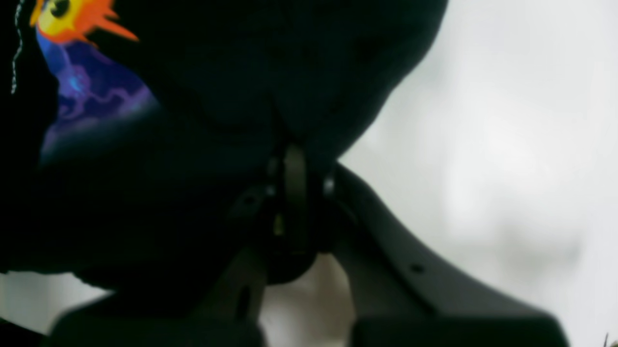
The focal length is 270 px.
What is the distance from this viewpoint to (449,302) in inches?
1.91

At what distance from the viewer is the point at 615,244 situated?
0.431 feet

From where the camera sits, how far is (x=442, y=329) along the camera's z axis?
1.46 inches

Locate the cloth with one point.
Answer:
(270,72)

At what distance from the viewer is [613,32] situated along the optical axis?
13.3cm
